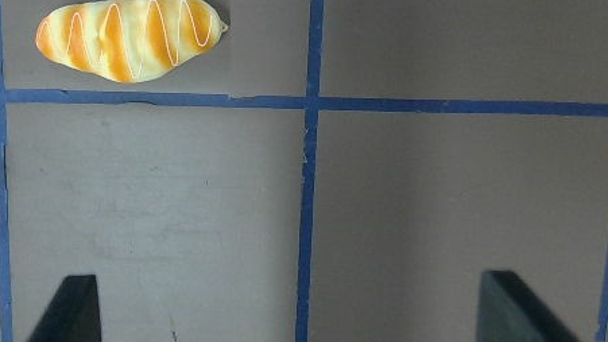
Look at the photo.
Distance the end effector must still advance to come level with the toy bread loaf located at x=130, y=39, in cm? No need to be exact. Around 29 cm to go.
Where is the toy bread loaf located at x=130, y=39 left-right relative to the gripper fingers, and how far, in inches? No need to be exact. Roughly 4 in left.
